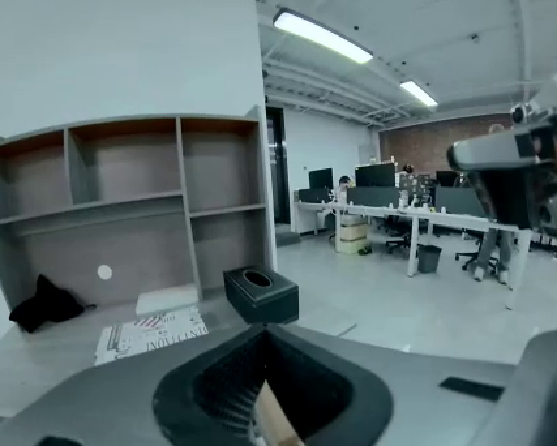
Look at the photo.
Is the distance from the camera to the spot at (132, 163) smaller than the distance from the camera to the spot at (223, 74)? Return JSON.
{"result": true}
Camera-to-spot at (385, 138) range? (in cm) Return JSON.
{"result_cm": 517}
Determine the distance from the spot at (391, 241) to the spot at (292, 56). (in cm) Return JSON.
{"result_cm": 335}
